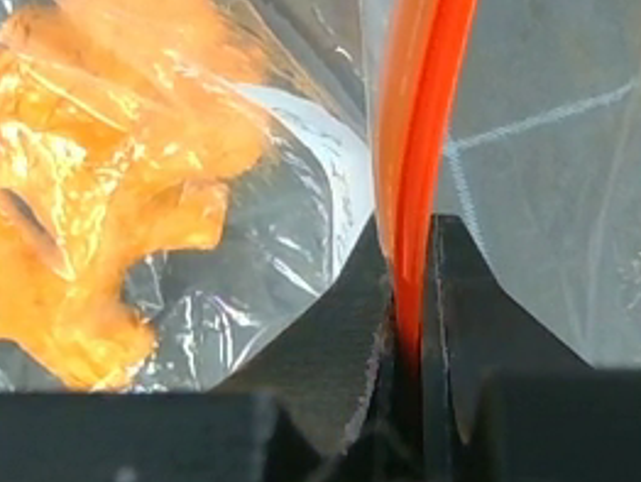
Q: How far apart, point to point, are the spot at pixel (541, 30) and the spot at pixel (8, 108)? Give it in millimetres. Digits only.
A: 144
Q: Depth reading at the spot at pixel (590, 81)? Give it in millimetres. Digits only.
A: 270
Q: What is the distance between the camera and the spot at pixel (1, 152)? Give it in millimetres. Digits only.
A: 252
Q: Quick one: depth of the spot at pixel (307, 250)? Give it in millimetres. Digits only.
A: 269
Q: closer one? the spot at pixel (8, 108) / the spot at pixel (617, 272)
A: spot at pixel (8, 108)
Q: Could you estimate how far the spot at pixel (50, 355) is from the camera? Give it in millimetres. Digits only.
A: 263
